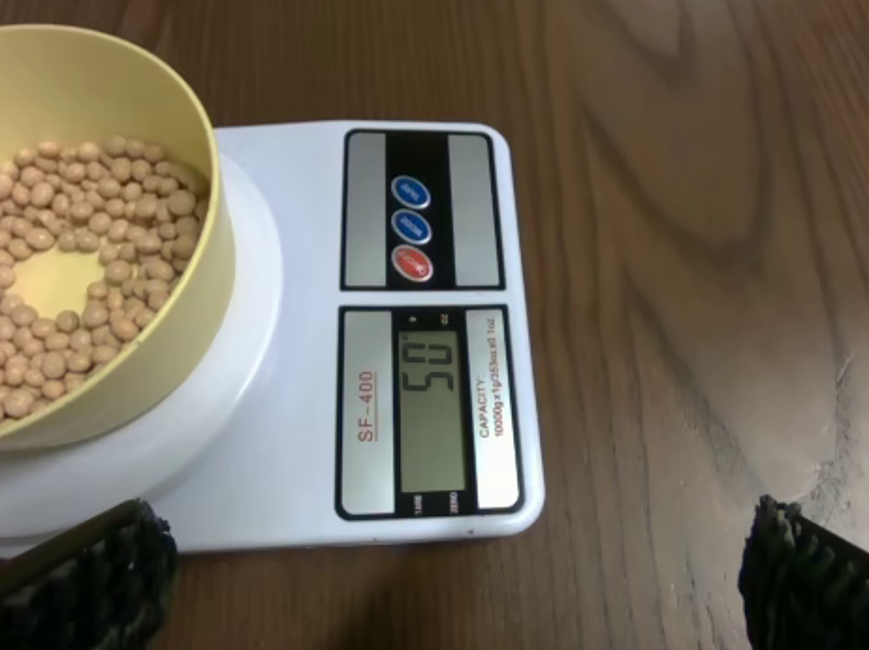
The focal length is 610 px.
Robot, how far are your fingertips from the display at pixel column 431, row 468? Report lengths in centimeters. 9.0 centimeters
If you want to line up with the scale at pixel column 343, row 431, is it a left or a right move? Left
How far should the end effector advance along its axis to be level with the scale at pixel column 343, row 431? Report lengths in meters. 0.083 meters
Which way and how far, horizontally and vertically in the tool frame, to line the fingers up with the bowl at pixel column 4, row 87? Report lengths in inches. 5.3 inches to the left, 2.3 inches up
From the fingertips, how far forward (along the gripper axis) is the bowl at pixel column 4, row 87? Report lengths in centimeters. 12.1 centimeters
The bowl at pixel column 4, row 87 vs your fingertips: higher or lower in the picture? Higher
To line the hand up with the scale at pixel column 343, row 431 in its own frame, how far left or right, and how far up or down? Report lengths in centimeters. 3.6 centimeters to the left, 3.7 centimeters down
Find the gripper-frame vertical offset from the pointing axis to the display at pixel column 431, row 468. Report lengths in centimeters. 4.7 centimeters down
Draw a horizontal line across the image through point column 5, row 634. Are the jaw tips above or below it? Above
